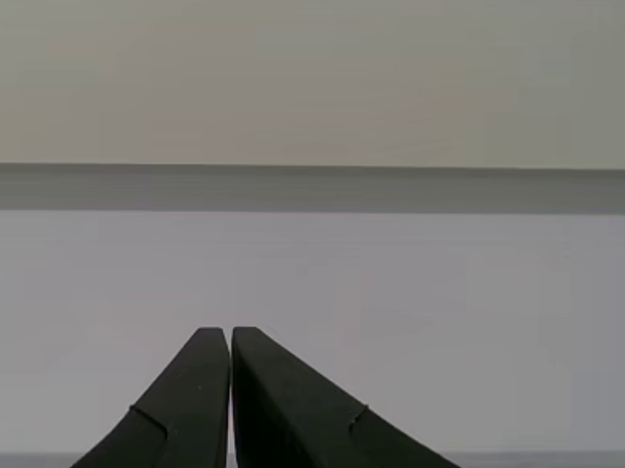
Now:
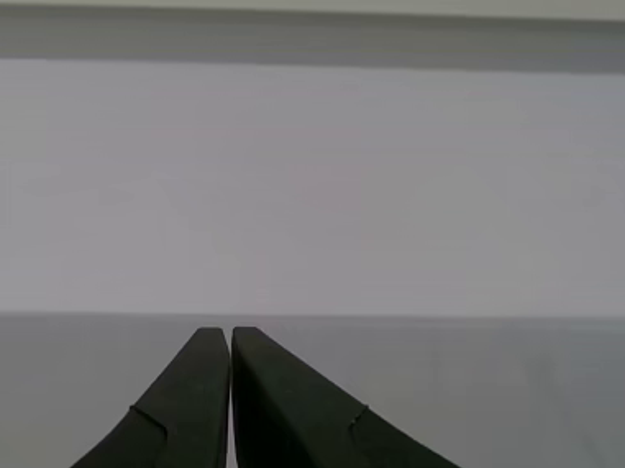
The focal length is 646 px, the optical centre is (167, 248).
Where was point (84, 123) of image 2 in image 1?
[89, 266]
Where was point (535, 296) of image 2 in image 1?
[540, 427]
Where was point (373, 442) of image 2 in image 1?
on the gripper
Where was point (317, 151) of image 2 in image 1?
[313, 289]
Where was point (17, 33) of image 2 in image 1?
[27, 185]
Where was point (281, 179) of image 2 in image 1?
[279, 316]
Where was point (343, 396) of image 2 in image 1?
on the gripper
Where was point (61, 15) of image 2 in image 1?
[68, 168]
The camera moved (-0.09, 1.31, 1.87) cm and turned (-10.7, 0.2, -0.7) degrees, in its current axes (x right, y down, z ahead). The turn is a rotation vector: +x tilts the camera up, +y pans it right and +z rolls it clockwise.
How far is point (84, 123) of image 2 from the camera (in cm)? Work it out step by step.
In image 1: (89, 266)
Lens distortion: small
With the camera's turn undone = (89, 266) rotated by (10.7, -0.2, 0.7) degrees = (86, 143)
Shift in y = 143 - 123 = 20 px
Pixels from centre = 143 - 248 = -105 px
Depth = (focal length × move down - pixels from centre × move ahead) / shift = (646 × 1.31 - (-105) × 1.87) / 20 = (846.26 - (-196.35)) / 20 = 1042.61 / 20 = 52.1 cm
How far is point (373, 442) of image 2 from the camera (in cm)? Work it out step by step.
In image 1: it moves with the camera, so can't triangulate
Depth by eye ≈ 6.5 cm
